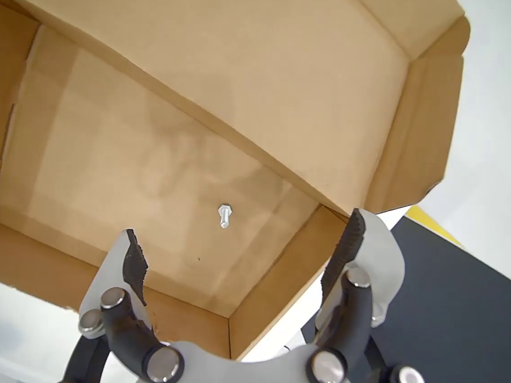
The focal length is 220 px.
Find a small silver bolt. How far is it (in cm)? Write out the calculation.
Location: (223, 215)
Edges: (225, 203), (225, 228)
Apparent size = 228 - 203 = 25 px
Physical size ~ 2.7 cm
Distance from the camera = focal length * physical size / apparent size = 220 * 2.7 / 25 = 23.8 cm
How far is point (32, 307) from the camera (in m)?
0.272
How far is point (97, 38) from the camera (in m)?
0.116
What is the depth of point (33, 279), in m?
0.198
